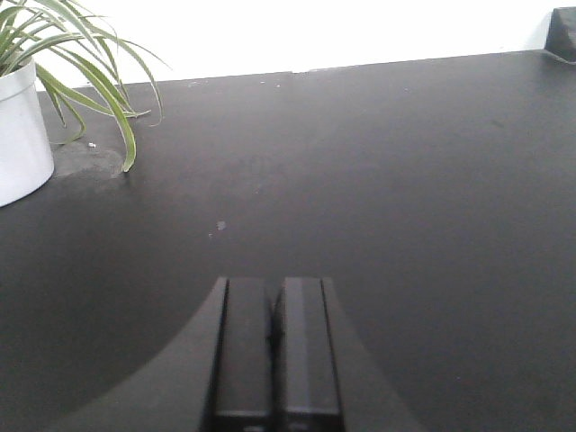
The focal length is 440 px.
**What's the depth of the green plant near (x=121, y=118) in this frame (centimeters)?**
approximately 54.1 cm

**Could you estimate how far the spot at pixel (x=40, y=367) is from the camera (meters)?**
approximately 0.285 m

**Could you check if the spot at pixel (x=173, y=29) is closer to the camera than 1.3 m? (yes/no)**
yes

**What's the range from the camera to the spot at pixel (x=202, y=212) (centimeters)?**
approximately 43.2 cm

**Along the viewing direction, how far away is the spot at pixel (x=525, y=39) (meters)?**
approximately 0.805 m

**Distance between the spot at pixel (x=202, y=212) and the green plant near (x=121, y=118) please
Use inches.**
approximately 7.6 in

